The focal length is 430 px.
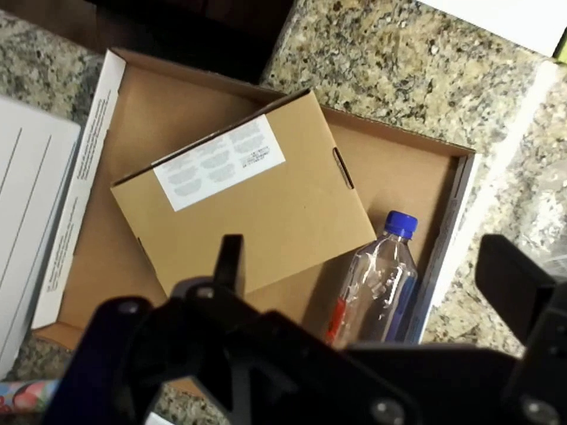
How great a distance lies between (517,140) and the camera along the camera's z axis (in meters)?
0.469

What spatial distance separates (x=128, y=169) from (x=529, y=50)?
1.520 ft

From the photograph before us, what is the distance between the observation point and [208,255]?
0.455 meters

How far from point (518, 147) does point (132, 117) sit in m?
0.432

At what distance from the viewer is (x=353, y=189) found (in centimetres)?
42.7

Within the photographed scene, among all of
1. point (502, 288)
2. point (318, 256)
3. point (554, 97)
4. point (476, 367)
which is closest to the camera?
point (476, 367)

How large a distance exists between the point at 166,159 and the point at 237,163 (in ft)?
0.238

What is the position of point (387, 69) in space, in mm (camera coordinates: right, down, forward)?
(115, -158, 478)

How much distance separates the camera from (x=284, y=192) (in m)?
0.432

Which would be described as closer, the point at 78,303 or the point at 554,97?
the point at 554,97

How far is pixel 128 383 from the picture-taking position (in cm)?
8.6

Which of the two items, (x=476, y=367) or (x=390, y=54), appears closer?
(x=476, y=367)

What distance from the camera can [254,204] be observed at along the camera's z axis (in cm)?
44.0

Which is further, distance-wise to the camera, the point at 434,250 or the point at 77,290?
the point at 77,290

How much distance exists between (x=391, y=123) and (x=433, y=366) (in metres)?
0.417

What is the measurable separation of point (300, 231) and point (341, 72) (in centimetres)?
18.8

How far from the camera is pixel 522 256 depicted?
14.1 centimetres

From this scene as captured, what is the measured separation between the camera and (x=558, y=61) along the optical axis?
465 mm

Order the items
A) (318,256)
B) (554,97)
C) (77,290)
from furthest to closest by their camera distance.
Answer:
(77,290), (554,97), (318,256)

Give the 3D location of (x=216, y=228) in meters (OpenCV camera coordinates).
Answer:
(-0.070, 0.017, 0.450)

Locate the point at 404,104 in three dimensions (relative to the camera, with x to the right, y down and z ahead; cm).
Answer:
(13.3, -11.9, 47.7)

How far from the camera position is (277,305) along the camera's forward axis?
1.601 ft
